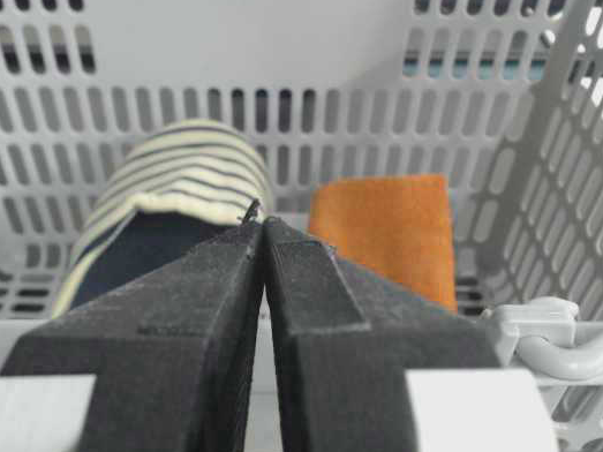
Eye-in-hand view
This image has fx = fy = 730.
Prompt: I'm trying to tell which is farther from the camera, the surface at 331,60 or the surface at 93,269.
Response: The surface at 331,60.

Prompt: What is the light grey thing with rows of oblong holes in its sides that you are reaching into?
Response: a plastic basket

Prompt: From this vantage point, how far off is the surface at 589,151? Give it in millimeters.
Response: 422 mm.

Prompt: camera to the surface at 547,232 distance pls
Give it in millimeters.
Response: 478 mm.

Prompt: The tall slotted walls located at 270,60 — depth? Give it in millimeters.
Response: 468 mm.

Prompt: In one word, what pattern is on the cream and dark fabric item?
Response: Stripes

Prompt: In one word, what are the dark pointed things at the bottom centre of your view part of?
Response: Gripper

